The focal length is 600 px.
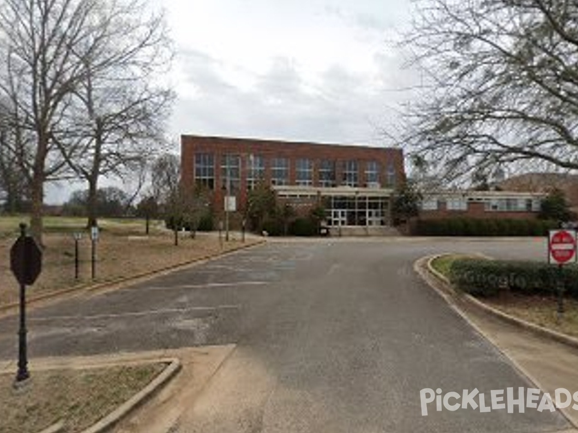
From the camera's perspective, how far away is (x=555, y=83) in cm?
1412

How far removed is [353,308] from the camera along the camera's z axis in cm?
1350

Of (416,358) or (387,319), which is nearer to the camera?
(416,358)

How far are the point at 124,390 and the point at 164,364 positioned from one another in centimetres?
116

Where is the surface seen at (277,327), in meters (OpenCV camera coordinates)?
(-0.22, 2.17, 11.63)

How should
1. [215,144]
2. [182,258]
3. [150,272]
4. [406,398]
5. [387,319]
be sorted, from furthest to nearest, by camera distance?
[215,144] → [182,258] → [150,272] → [387,319] → [406,398]

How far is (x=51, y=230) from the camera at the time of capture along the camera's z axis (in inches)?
1347

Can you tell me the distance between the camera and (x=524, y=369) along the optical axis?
8429 mm

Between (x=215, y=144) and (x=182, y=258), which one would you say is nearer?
(x=182, y=258)

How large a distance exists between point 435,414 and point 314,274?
14.1 m

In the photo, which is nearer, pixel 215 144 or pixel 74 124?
pixel 74 124

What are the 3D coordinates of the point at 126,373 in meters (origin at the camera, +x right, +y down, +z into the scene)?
(-2.34, 2.27, 8.57)

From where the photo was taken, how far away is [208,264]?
26010 millimetres

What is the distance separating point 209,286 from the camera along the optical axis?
18403mm

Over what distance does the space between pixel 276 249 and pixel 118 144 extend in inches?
519

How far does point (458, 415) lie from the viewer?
6590mm

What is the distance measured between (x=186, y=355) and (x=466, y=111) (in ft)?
31.0

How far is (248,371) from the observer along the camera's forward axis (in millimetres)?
8602

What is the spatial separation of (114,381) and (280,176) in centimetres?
6436

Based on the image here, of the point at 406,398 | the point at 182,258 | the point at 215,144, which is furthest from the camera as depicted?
the point at 215,144

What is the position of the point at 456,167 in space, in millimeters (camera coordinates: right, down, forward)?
(4445, -1305, 15836)

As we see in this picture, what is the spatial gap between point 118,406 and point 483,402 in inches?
174

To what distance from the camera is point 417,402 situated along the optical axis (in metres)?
7.02
